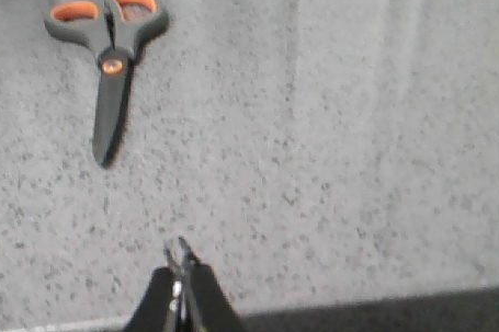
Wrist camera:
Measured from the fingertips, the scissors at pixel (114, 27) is 26cm away.
